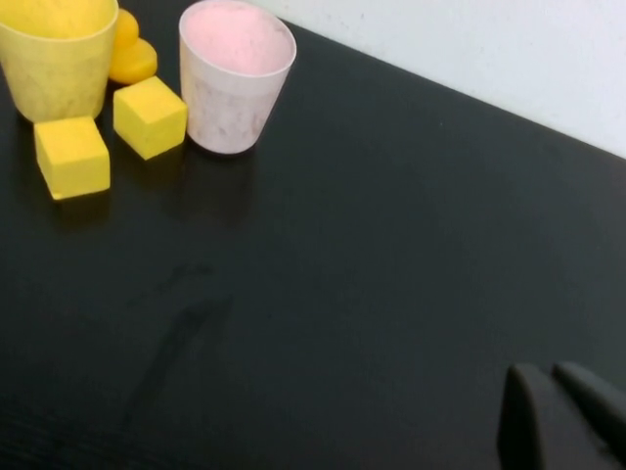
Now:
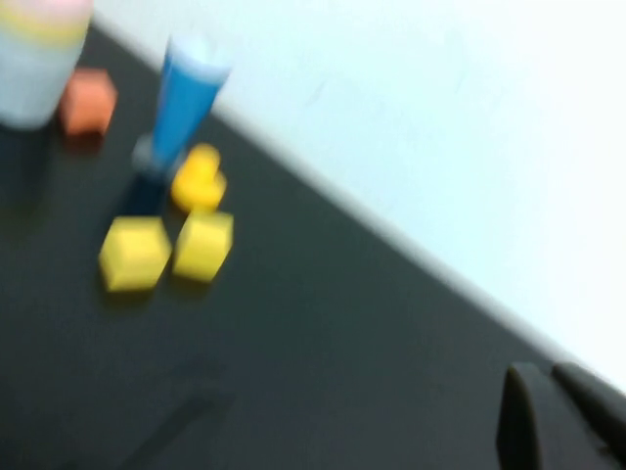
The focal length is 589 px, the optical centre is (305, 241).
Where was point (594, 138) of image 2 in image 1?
out of view
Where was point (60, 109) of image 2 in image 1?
out of view
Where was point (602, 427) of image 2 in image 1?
on the gripper
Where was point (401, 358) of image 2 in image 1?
[413, 212]
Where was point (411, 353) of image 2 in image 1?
[422, 204]
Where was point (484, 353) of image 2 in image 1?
[503, 179]
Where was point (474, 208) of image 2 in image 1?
[454, 18]
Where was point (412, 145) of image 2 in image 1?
out of view
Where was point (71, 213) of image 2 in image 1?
out of view
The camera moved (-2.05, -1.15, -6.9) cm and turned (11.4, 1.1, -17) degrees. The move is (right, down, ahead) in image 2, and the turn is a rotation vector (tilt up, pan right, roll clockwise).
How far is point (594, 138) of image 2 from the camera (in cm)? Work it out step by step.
Match in image 1: out of view, so can't triangulate
Depth by eye ≈ 58.8 cm
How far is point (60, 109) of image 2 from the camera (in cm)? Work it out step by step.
Match in image 1: out of view, so can't triangulate
Depth by eye ≈ 54.8 cm
